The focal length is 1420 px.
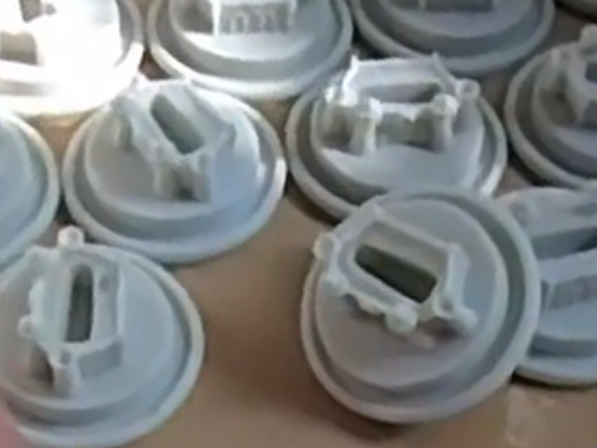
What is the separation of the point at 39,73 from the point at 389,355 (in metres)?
0.153

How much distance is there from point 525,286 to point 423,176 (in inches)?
2.48

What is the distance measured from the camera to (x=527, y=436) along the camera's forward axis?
1.222 ft

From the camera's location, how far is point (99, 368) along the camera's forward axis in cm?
36.5

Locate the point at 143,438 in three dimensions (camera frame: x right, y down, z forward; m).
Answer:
(-0.041, 0.056, 0.369)

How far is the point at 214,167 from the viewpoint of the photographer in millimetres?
405

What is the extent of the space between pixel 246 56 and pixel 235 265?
0.074 metres

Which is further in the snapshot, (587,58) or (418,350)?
(587,58)

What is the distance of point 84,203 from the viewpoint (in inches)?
16.25

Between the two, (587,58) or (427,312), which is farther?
(587,58)

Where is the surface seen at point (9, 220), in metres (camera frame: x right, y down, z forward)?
(-0.083, -0.001, 0.408)

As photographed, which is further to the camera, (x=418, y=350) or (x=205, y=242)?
(x=205, y=242)

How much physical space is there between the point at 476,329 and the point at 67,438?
0.109m

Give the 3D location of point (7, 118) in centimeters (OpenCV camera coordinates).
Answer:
(-8.7, -3.1, 42.6)

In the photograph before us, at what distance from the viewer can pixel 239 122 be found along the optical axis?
1.386 ft

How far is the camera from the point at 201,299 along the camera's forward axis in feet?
1.316

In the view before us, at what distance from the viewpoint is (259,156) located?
0.421 m

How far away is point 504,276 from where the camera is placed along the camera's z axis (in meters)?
0.364

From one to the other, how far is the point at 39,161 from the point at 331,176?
87 millimetres

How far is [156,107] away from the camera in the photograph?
41.5cm
